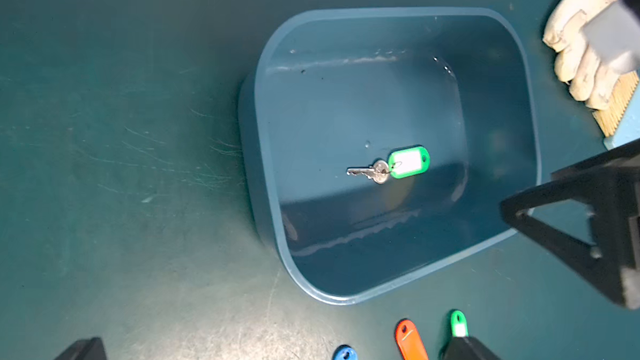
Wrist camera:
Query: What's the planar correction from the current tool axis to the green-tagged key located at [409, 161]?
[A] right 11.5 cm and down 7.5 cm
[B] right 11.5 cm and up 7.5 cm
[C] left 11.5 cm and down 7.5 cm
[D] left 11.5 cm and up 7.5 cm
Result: A
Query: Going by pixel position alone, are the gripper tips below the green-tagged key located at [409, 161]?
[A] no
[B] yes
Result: B
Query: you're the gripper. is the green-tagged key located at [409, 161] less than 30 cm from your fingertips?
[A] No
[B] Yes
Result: B
